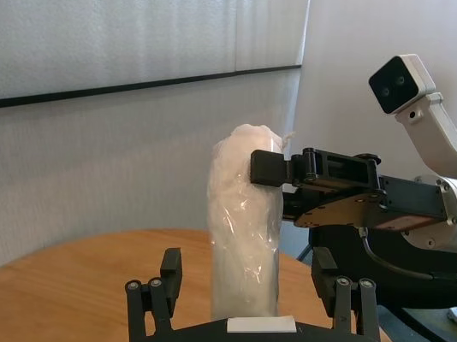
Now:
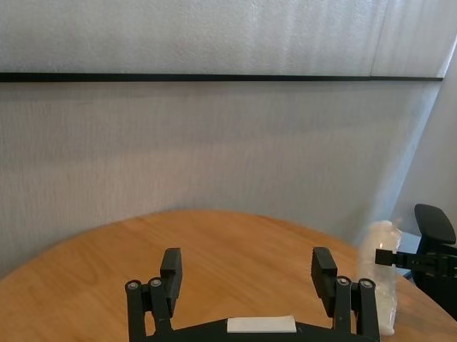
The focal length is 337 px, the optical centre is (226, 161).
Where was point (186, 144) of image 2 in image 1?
[49, 172]
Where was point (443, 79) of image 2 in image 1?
[301, 65]
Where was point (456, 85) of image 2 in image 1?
[313, 70]
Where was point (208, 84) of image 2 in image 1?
[61, 102]
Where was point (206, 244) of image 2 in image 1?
[90, 275]
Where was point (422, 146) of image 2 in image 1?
[296, 128]
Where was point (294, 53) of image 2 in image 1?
[153, 58]
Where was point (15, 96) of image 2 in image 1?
out of view
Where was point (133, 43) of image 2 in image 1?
out of view
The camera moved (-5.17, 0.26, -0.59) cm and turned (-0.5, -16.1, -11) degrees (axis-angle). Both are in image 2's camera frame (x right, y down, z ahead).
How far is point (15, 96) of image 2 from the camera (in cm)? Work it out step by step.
In image 1: out of view, so can't triangulate
Estimated depth: about 41.6 cm
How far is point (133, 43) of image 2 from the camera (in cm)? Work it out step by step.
In image 1: out of view, so can't triangulate
Estimated depth: about 46.4 cm
